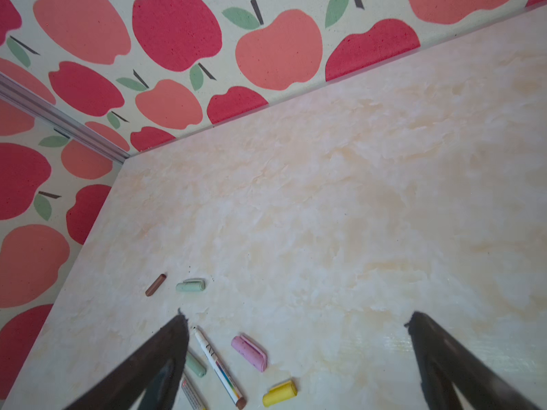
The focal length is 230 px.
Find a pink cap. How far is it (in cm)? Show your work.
Pixel: (244, 346)
Edges: (234, 337), (266, 366)
Size in pixels = sqrt((266 - 234)**2 + (366 - 337)**2) = 43 px
Real size ~ 5.9 cm
Depth = focal length * real size / size in pixels = 230 * 5.9 / 43 = 31.6 cm
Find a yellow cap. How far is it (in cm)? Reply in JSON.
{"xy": [283, 392], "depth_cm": 25.7}
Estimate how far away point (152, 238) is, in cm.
50.7
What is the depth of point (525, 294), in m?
0.214
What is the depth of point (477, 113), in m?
0.309
